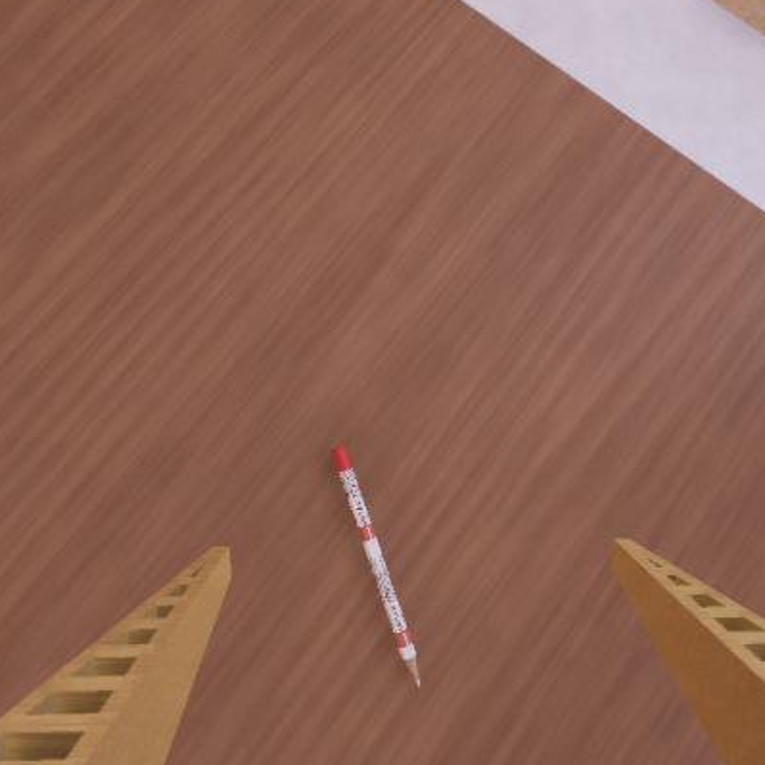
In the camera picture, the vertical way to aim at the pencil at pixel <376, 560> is down.
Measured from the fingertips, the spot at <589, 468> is 188 millimeters away.
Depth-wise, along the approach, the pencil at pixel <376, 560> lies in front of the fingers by 126 millimeters.
